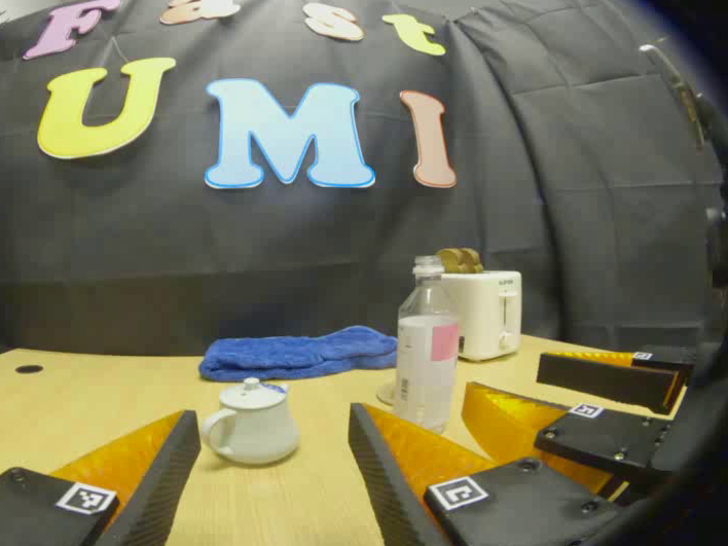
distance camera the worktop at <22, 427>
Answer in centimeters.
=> The camera is 17 cm from the worktop at <22, 427>.
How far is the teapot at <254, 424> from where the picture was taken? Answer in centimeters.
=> 24 cm, roughly.
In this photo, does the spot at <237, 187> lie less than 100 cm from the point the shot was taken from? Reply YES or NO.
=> YES.
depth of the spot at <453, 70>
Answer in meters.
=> The camera is 0.85 m from the spot at <453, 70>.
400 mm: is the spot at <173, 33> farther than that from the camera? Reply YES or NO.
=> YES.
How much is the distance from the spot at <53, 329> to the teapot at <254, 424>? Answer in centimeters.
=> Roughly 60 cm.
